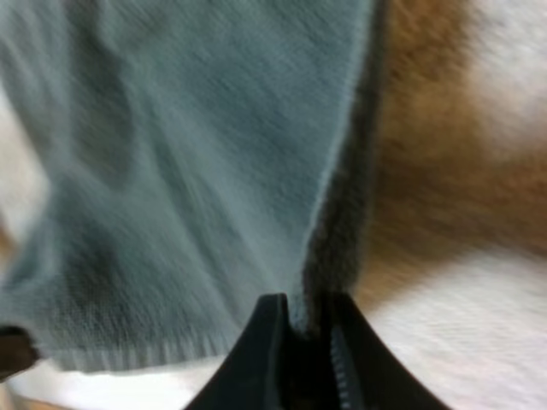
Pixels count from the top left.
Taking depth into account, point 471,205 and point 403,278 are 0.04 meters apart.
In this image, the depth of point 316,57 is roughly 0.13 meters.
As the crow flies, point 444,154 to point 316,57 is 0.06 meters.
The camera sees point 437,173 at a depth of 0.18 meters.
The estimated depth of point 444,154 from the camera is 0.17 meters.
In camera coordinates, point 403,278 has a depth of 0.20 meters.
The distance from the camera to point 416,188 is 0.19 meters.
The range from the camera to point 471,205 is 0.17 meters.
